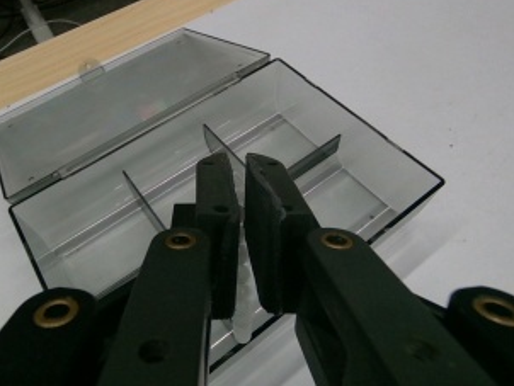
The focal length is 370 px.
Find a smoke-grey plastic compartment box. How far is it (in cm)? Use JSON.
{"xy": [58, 148], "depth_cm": 26.2}
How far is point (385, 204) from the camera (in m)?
0.219
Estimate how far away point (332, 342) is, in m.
0.068
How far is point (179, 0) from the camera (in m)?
0.383
